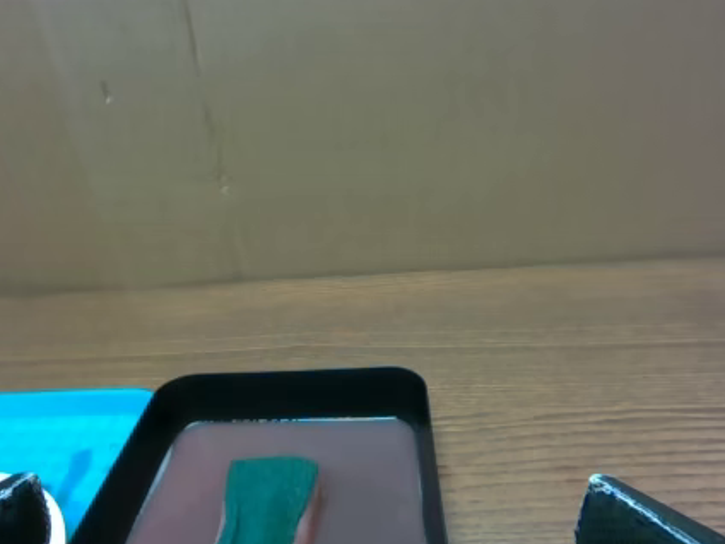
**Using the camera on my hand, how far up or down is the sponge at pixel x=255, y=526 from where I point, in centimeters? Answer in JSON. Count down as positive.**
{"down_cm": 15.9}

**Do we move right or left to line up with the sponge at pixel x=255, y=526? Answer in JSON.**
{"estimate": "left"}

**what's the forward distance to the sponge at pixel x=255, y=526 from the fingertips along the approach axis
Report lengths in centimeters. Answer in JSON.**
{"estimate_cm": 14.5}

